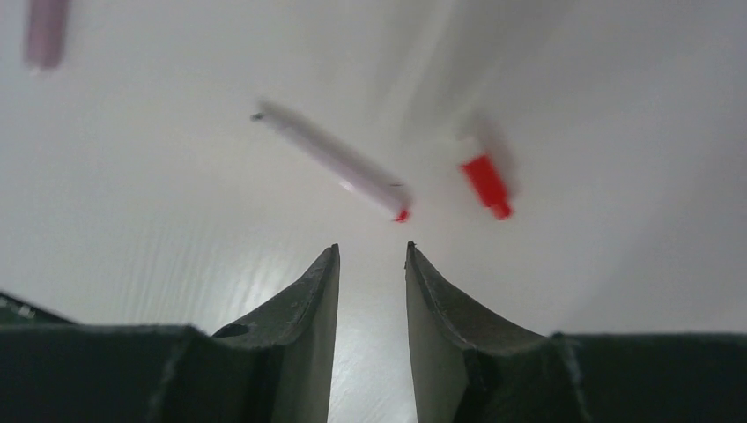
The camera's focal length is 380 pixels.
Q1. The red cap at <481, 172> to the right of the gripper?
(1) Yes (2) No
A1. 1

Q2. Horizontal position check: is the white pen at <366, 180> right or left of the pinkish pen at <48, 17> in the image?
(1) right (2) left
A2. 1

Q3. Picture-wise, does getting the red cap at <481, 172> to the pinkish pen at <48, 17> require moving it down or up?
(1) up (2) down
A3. 1

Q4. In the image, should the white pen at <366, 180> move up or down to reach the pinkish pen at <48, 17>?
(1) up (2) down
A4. 1

